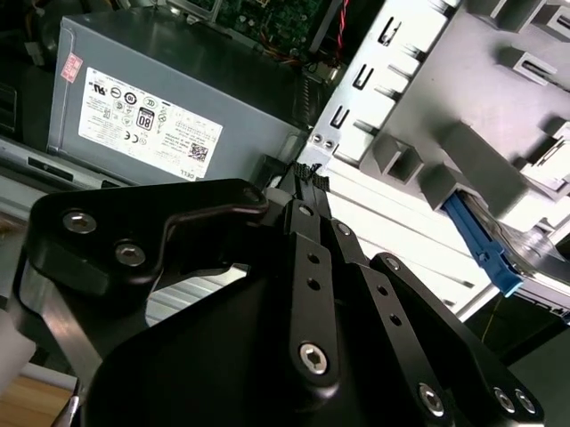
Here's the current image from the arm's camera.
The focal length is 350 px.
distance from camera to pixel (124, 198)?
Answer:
0.084 m
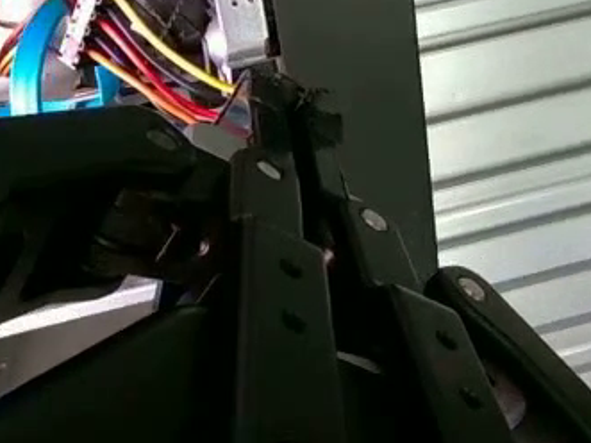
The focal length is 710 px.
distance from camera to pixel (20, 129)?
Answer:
0.094 m
